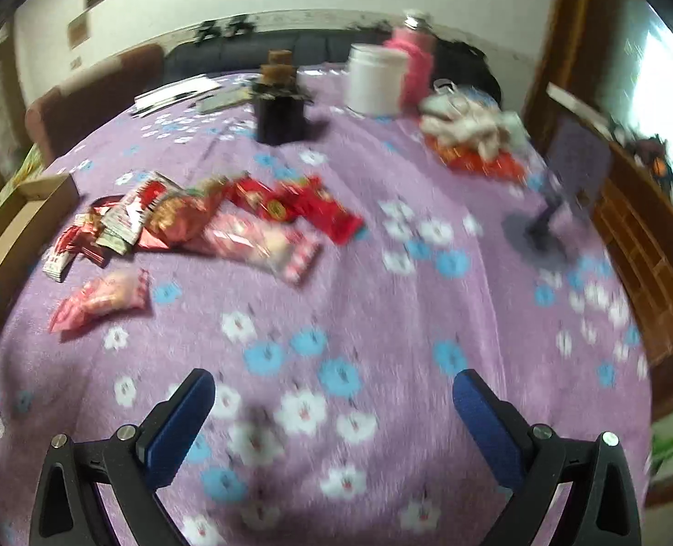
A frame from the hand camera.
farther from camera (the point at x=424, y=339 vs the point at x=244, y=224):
The point at x=244, y=224
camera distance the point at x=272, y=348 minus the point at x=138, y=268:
-28mm
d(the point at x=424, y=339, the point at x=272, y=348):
87mm
